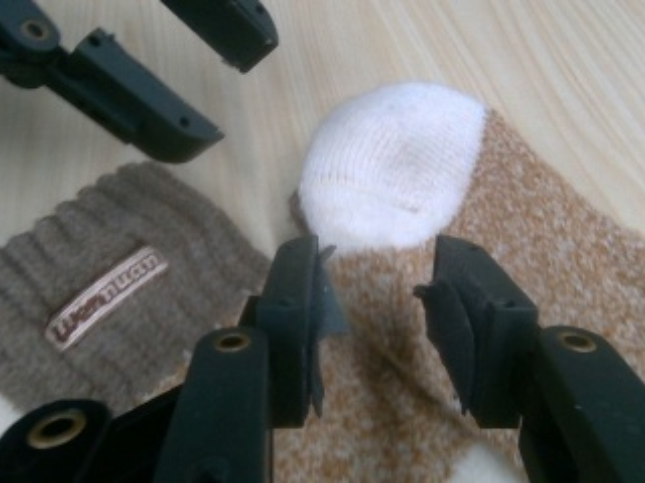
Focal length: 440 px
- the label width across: 11 mm
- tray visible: nope
